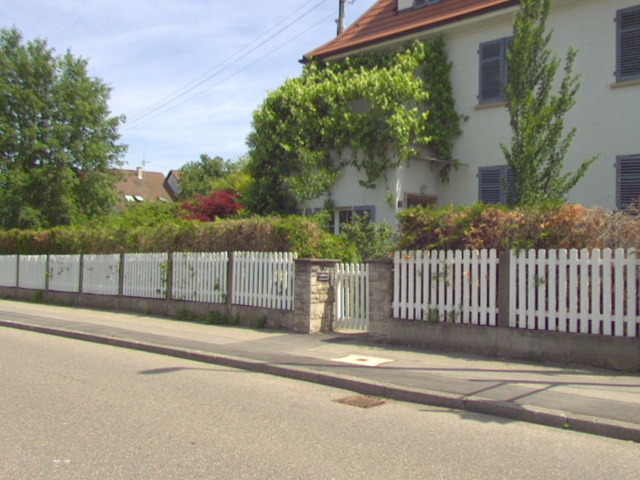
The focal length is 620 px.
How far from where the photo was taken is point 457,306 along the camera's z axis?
8.57 metres

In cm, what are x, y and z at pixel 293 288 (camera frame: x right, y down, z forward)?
(-46, 83, 1104)

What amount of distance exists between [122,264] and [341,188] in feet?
18.7

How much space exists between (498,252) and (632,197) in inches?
234

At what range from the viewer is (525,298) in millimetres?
7888

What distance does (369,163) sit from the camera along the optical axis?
15.2 m

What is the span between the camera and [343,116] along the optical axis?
15549 millimetres

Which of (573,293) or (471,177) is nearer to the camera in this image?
(573,293)

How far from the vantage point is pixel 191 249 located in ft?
47.3

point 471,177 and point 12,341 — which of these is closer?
point 12,341

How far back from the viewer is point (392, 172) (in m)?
14.7

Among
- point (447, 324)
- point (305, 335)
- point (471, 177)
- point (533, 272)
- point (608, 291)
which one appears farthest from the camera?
point (471, 177)

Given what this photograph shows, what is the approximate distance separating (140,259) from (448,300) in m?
8.67

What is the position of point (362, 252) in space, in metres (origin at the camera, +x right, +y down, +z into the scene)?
(0.91, 0.24, 13.06)

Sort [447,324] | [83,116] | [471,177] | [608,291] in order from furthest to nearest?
[83,116] → [471,177] → [447,324] → [608,291]

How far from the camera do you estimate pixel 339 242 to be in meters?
12.7

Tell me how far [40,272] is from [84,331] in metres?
7.48

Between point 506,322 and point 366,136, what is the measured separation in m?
7.63

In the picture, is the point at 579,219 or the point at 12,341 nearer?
the point at 579,219

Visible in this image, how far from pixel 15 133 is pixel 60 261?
24.7m

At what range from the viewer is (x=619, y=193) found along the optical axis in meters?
12.7

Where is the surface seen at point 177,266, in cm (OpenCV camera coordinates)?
(-308, 57, 1375)

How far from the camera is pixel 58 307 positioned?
17823 millimetres
